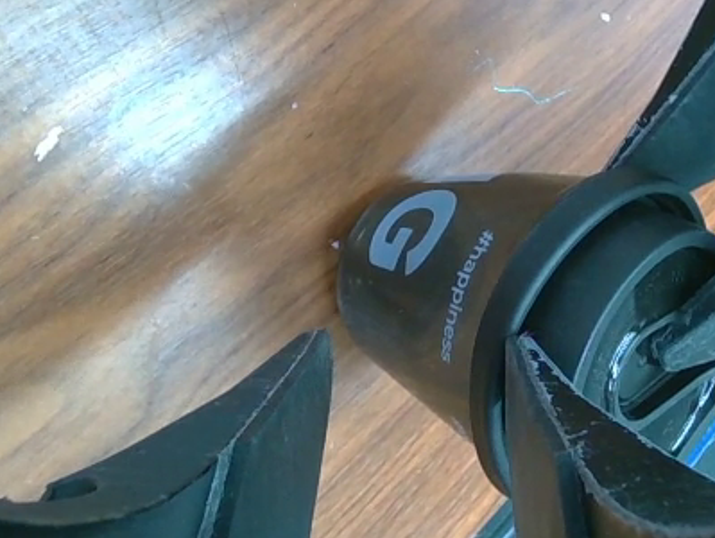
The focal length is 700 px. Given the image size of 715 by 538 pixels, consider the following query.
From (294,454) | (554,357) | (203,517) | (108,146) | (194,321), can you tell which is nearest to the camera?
(203,517)

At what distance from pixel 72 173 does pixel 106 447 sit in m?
0.078

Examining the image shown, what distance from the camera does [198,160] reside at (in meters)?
0.202

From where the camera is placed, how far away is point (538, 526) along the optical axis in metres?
0.089

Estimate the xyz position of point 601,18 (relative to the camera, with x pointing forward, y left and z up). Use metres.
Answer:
(0.273, -0.100, 0.103)

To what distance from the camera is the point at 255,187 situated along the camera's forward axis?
213 mm

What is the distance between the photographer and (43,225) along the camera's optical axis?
186mm

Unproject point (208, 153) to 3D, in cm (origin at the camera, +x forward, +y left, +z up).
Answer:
(20.3, 4.1, 3.3)

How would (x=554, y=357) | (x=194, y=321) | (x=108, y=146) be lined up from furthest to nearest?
(x=194, y=321), (x=108, y=146), (x=554, y=357)

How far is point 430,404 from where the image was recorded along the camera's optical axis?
0.189 meters

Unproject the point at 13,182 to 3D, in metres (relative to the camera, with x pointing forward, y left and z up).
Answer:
(0.180, 0.083, 0.021)

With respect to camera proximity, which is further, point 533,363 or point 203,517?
point 533,363

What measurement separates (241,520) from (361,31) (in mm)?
170

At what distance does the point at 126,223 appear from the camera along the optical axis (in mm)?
196

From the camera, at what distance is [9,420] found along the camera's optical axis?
0.194 meters

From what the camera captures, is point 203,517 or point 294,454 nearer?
point 203,517

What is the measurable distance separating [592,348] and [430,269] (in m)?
0.050

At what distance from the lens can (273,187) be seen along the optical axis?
0.216 m

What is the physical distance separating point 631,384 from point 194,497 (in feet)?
0.407

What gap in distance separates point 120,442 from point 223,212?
7.1 cm

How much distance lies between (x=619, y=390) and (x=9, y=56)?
0.538ft

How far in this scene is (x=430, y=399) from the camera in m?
0.185
